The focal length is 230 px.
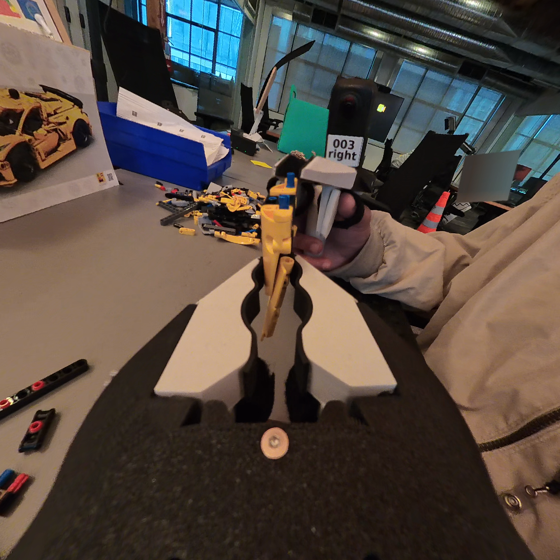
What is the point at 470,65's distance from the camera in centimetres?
472.2

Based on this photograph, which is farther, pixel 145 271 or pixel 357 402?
pixel 145 271

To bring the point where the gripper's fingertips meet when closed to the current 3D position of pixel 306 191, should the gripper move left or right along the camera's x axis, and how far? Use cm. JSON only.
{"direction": "right", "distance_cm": 2.6}

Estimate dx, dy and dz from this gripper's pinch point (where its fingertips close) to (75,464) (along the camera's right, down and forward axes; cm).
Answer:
(-4.3, 5.3, -10.3)

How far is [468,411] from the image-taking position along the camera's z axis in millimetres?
230

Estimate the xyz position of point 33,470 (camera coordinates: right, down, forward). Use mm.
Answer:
(-140, 108, 134)

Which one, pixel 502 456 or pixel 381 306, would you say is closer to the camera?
pixel 502 456

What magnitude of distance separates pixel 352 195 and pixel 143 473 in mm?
216

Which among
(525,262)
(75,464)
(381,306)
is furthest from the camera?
(381,306)

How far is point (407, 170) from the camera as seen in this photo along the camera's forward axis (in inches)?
50.07

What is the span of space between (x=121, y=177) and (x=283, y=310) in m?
0.459

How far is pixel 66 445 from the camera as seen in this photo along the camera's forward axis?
146 mm

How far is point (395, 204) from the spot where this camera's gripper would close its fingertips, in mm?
1277

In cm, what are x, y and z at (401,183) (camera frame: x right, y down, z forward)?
(65.1, -52.1, 126.3)

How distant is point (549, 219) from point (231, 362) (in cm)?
35.9

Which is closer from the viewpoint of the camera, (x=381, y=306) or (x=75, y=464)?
(x=75, y=464)

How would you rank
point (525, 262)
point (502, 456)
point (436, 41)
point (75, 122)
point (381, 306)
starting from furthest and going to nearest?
point (436, 41)
point (75, 122)
point (381, 306)
point (525, 262)
point (502, 456)

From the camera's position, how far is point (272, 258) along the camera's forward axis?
0.116 metres

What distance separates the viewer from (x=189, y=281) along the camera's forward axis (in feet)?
0.960

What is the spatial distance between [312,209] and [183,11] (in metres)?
7.369

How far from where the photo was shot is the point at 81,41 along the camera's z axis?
3428 millimetres

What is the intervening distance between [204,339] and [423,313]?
1.241 feet

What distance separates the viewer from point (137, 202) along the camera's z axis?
42.0 cm

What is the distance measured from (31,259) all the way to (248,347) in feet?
1.039

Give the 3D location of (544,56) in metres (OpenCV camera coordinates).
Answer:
(3.958, -3.355, 3.521)

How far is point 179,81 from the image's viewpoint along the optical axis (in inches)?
188.50

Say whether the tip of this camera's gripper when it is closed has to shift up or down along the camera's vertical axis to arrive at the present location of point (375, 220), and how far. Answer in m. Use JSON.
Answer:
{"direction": "up", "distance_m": 0.070}
